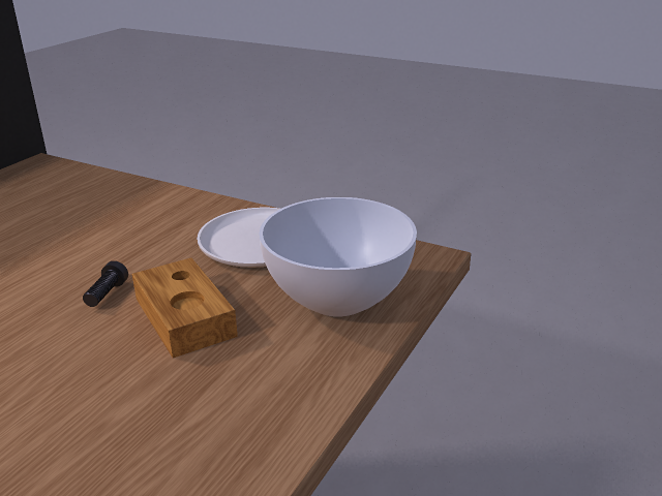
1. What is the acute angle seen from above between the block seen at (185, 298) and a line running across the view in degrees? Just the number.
60
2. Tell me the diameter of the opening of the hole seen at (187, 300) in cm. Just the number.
3.7
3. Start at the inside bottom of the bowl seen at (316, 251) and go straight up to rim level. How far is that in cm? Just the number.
9.0
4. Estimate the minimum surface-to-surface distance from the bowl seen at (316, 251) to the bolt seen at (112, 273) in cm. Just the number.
18.4
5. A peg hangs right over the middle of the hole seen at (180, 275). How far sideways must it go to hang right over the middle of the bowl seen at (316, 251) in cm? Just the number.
18.5
